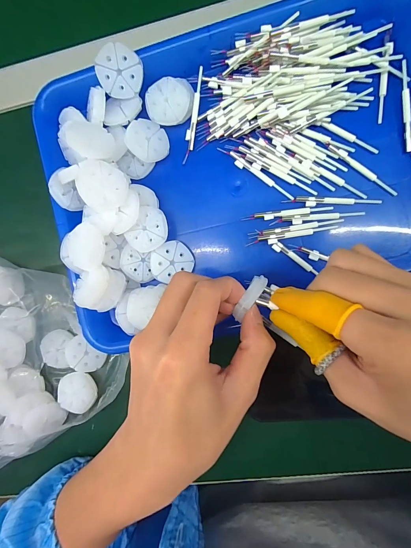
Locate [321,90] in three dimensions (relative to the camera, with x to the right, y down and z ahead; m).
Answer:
(0.093, -0.147, 0.225)

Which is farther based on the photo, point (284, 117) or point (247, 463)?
point (247, 463)

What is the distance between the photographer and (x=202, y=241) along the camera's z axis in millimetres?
263

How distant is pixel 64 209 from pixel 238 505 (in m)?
0.353

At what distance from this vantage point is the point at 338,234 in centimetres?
24.4

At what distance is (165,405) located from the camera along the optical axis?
15.6 centimetres

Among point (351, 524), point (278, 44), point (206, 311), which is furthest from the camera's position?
point (351, 524)

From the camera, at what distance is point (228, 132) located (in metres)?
0.244

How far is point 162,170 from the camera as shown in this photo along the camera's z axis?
26.3 centimetres

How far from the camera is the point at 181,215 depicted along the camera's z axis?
263 millimetres

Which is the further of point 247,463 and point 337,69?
point 247,463

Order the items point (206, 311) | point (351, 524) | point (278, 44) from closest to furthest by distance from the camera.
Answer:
point (206, 311) → point (278, 44) → point (351, 524)

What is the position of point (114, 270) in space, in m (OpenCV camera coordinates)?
(-0.080, -0.003, 0.250)

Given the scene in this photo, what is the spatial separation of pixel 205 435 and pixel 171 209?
0.186 metres

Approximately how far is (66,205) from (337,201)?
238mm

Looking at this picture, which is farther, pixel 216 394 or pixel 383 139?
pixel 383 139

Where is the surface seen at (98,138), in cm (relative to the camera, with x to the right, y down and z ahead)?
(-9.1, -11.6, 24.1)

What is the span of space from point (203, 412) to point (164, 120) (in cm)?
23.4

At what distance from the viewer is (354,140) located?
0.237 metres

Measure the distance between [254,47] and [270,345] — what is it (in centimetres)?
23.7

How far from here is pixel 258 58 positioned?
9.21 inches

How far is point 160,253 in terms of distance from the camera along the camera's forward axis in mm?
251

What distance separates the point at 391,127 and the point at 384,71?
0.145 feet
